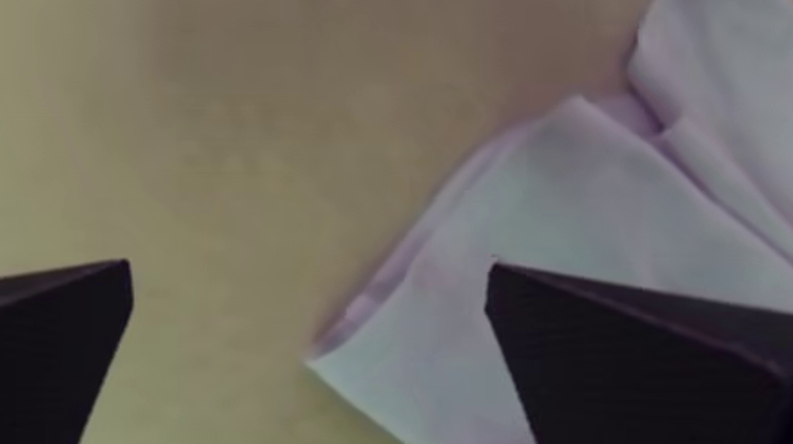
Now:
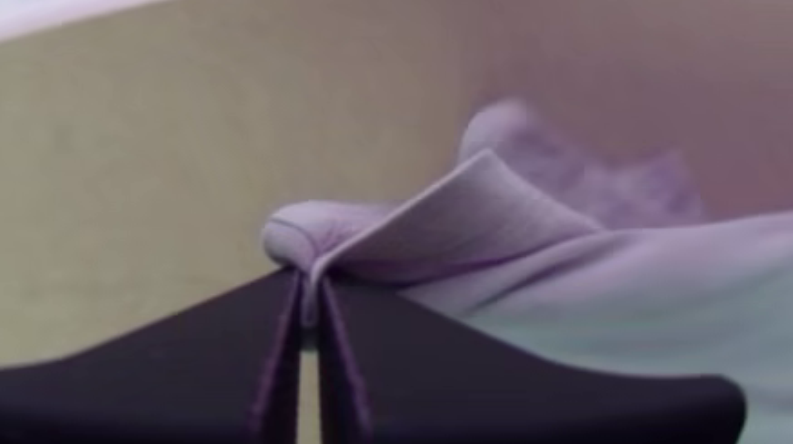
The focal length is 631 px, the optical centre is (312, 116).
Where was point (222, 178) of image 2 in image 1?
[160, 101]
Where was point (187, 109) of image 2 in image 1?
out of view
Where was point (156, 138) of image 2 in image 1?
[66, 36]
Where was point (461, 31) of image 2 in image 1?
out of view
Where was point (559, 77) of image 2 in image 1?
out of view
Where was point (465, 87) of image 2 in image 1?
out of view
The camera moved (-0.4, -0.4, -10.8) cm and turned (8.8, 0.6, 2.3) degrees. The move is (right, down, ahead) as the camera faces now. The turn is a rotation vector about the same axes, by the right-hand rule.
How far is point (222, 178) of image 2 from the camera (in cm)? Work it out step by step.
Same point in image 1: (160, 101)
Lens distortion: small
Corrected for the turn = (160, 101) rotated by (-8.8, -0.6, -2.3) degrees = (153, 205)
Disparity in x = 153 - 222 = -69 px
Pixels from centre = 153 - 312 = -159 px
Depth = (focal length * move right - pixels from centre * move ahead) / disparity = (631 * (-0.4) - (-159) * (-10.8)) / (-69) = (-252.4 - 1717.2) / (-69) = -1969.6 / (-69) = 28.5 cm
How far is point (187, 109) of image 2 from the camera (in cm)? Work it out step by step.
Same point in image 1: out of view, so can't triangulate
Depth ~ 29.3 cm
